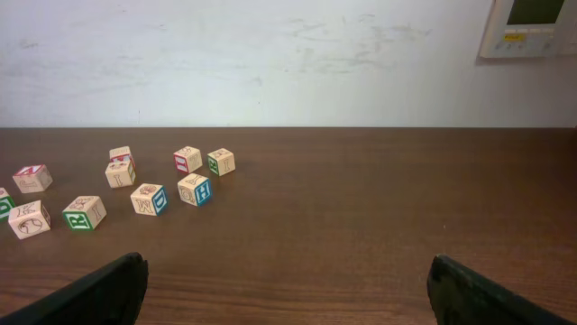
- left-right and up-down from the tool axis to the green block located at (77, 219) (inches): left by 10, down by 6
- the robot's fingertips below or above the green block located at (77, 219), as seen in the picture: below
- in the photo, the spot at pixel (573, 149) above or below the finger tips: above
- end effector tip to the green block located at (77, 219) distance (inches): 14
